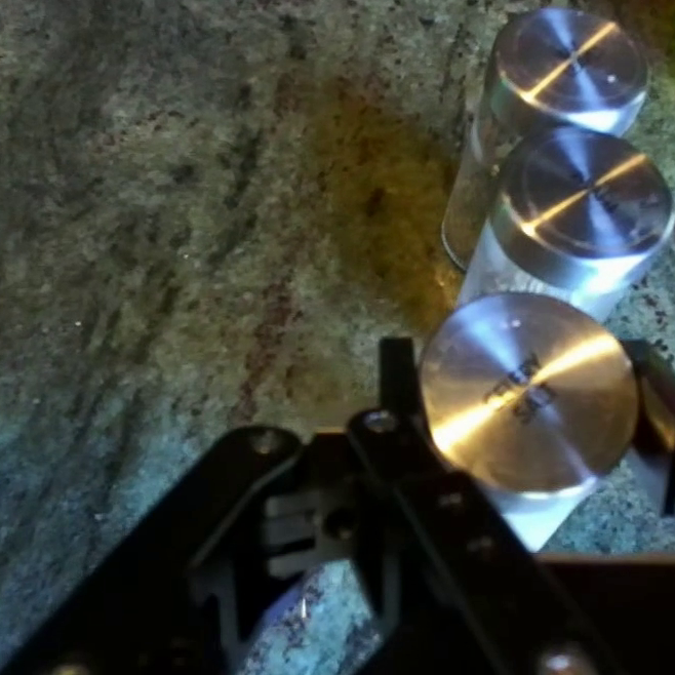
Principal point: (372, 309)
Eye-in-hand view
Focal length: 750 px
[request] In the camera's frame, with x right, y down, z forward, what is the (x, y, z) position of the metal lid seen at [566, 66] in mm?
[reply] (53, -67, 207)
